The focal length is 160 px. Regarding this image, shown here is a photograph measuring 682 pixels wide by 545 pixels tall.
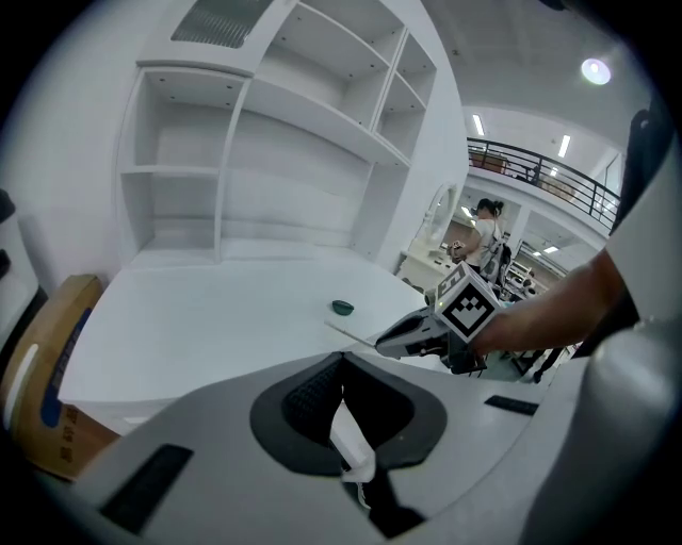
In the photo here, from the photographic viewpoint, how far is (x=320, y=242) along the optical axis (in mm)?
846

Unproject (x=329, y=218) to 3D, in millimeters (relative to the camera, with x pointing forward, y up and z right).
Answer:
(823, 295, -53)

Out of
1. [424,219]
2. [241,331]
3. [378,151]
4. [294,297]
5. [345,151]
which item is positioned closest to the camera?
[241,331]

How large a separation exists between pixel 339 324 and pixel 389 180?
0.747 m

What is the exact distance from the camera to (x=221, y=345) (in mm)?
214

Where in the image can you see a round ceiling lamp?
[594, 71]

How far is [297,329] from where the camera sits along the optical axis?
0.992 ft

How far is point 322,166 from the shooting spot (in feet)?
2.164

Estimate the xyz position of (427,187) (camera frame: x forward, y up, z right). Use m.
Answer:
(1.215, 0.763, 0.770)

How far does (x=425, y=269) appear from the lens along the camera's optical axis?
4.394 ft

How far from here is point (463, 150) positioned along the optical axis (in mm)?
1278

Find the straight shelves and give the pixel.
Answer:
[319,108]

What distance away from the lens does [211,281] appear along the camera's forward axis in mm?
334

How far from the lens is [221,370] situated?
0.588ft

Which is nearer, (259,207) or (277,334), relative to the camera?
(277,334)

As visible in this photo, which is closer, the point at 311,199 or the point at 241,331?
the point at 241,331

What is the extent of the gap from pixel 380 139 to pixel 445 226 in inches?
72.32

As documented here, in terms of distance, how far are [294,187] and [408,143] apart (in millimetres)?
584

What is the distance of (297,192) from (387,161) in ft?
1.477
